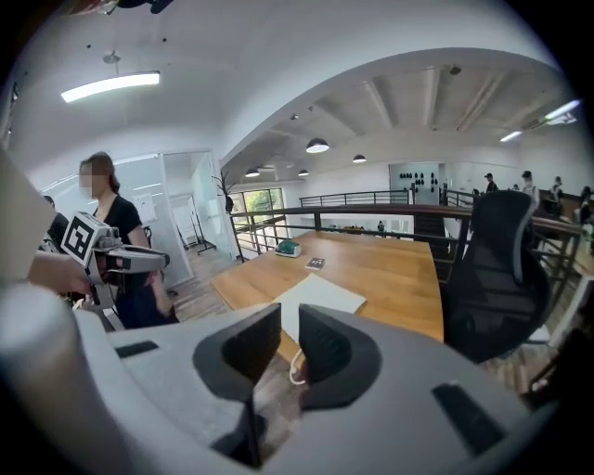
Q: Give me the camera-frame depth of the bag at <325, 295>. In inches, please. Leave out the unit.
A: 18.8
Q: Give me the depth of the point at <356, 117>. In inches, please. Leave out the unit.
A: 141.4
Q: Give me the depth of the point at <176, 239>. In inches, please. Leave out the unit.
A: 81.2
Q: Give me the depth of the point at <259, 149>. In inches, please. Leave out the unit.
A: 210.5
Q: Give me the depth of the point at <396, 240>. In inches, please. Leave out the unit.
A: 33.0
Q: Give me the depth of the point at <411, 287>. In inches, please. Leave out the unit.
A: 16.9
